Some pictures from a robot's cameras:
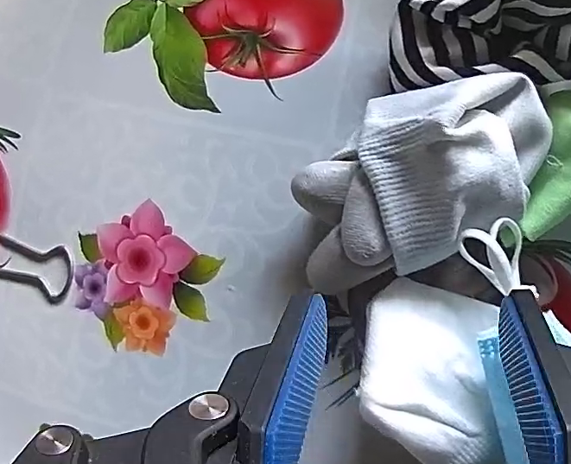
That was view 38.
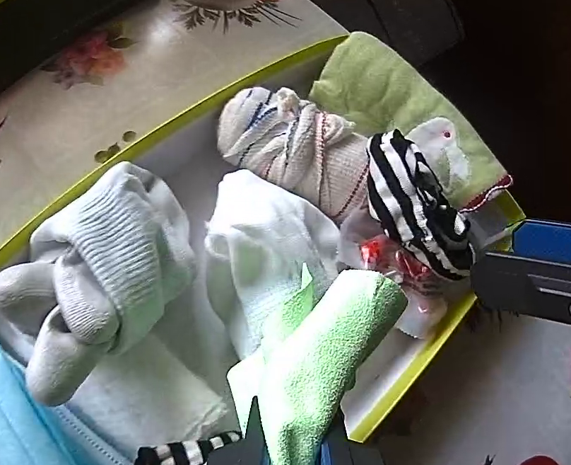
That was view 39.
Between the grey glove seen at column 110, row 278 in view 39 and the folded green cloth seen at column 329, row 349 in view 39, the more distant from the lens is the grey glove.
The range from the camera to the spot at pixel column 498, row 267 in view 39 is 12.6 centimetres.
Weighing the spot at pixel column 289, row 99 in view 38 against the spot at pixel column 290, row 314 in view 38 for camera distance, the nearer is the spot at pixel column 290, row 314 in view 38.
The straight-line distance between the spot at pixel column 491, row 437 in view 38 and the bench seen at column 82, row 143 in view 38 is 18.9 centimetres.
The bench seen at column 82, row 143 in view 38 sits 20.8 centimetres from the camera.
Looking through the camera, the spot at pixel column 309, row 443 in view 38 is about 19.6 centimetres away.
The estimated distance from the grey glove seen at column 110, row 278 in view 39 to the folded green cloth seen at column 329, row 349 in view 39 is 7.2 centimetres.
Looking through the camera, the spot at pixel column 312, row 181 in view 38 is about 17.9 centimetres away.
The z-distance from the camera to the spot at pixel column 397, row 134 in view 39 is 18.7 centimetres.
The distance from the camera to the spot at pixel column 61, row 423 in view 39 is 13.9 centimetres.
